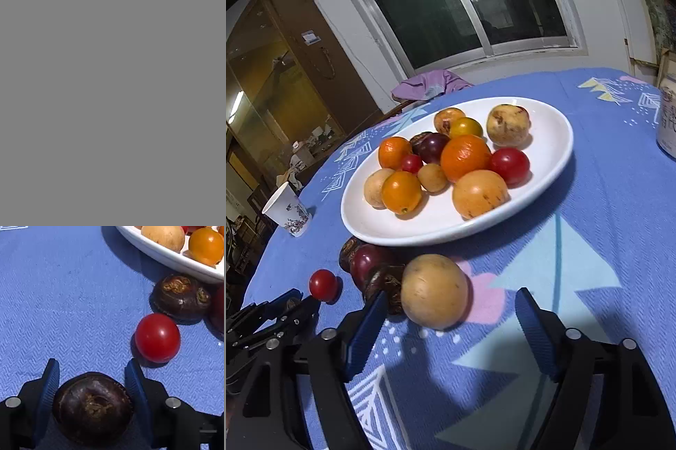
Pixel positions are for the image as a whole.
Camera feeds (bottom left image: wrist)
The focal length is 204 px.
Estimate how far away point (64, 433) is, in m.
0.094
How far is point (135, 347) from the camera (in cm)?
13.7
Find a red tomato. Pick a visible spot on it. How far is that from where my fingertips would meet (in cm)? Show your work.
Where the fingertips would meet: at (91, 367), depth ≈ 13.1 cm
Red tomato: at (157, 337), depth ≈ 11.4 cm
Forward = object depth − fingertip depth = 11.4 − 13.1 = -1.7 cm
Right of the fingertips ≈ 3.8 cm
Down from the fingertips ≈ -2.1 cm
Distance = √(forward² + right² + down²) = √((-1.7)² + 3.8² + (-2.1)²) = 4.7 cm
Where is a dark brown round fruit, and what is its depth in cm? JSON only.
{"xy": [91, 409], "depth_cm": 9.2}
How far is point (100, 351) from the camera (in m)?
0.137
